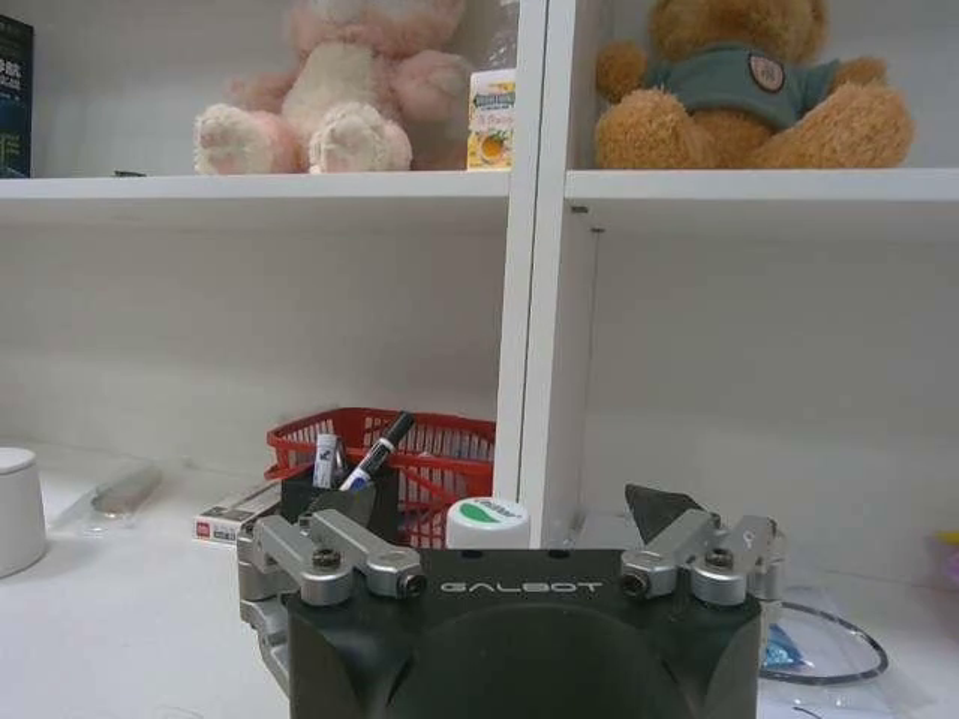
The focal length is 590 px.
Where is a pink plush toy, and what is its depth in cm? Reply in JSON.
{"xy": [370, 75], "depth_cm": 55.8}
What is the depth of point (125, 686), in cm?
37.4
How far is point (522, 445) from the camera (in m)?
0.426
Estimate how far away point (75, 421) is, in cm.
87.8
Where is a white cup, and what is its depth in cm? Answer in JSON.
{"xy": [24, 538], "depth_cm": 51.3}
